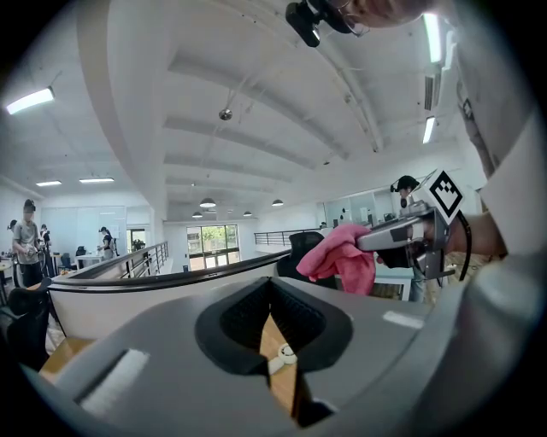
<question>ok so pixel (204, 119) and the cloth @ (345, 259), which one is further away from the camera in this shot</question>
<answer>Pixel (204, 119), it's more distant.</answer>
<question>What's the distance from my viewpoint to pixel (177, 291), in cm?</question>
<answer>46.2 cm, roughly.</answer>
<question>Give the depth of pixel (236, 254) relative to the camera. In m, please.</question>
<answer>Somewhere near 6.380 m.</answer>
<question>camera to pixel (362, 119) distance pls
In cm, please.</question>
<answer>218.1 cm, roughly.</answer>
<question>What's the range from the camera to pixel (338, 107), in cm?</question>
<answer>Maybe 219.6 cm.</answer>
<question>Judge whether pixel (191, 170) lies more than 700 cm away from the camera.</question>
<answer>no</answer>
